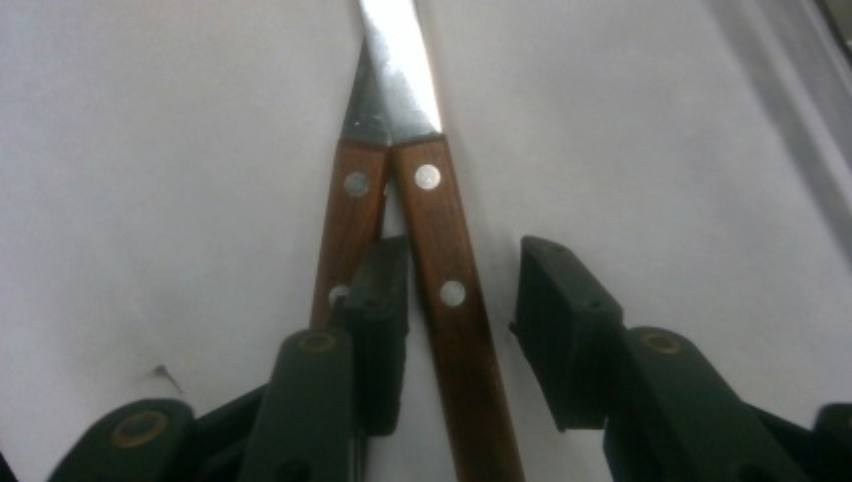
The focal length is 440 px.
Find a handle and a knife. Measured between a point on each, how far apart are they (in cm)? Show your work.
Handle: pixel (358, 173), depth ≈ 10.5 cm
Knife: pixel (487, 456), depth ≈ 10.3 cm
Gap across the image ≈ 7.4 cm
Depth gap = 10.5 − 10.3 = 0.2 cm
Total distance = √(gap across the image² + depth gap²) = √(7.4² + 0.2²) = 7.4 cm
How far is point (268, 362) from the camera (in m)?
0.114
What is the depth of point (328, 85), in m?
0.113
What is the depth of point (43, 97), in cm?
11.0
